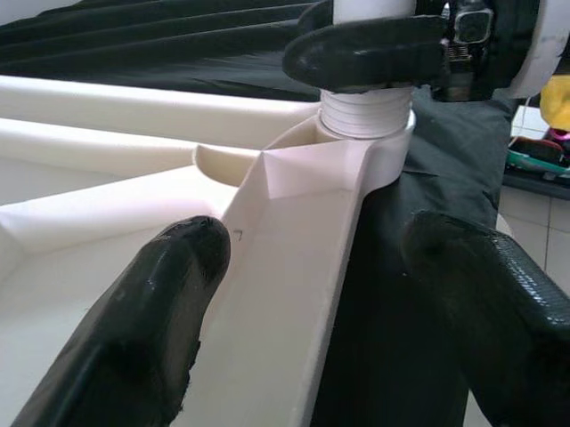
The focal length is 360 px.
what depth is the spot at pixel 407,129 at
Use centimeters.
19.3 cm or so.

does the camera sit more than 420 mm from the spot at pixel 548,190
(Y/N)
Y

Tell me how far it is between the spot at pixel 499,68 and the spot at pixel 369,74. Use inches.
It's about 1.8 in.

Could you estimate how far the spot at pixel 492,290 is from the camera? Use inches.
Its depth is about 2.6 in.

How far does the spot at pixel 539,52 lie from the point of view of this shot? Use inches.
Roughly 4.9 in from the viewpoint.

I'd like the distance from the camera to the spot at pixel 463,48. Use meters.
The depth is 0.131 m.

